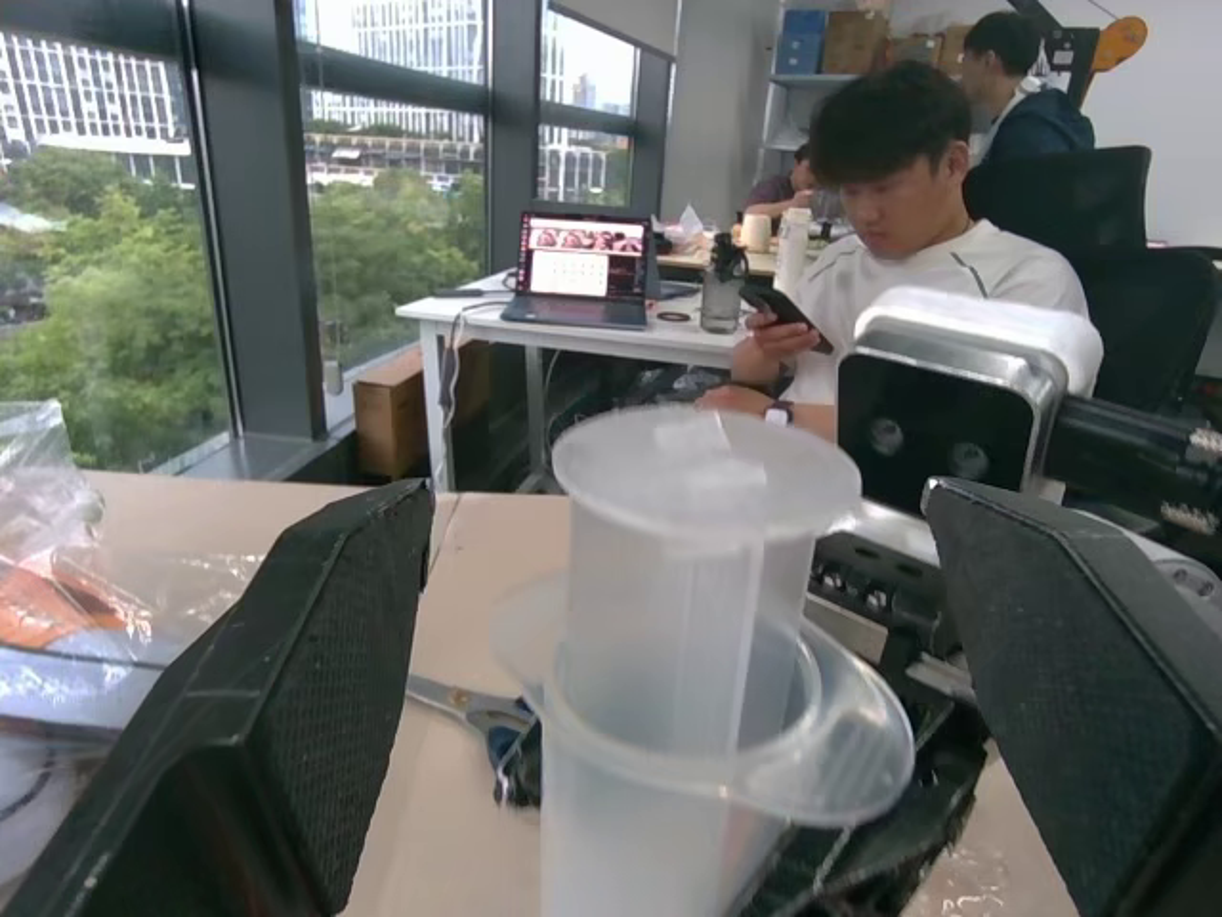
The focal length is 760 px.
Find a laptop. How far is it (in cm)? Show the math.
Position in the image: (583, 266)
Opposite edges: (519, 267), (646, 275)
Span in pixels = √((646 − 519)² + (275 − 267)²) = 127 px
Real span ≈ 25.6 cm
Distance from the camera = focal length × real span ÷ span in pixels = 760 × 25.6 ÷ 127 = 153.2 cm
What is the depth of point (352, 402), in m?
1.50
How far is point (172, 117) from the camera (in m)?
1.12
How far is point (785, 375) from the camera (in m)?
1.15
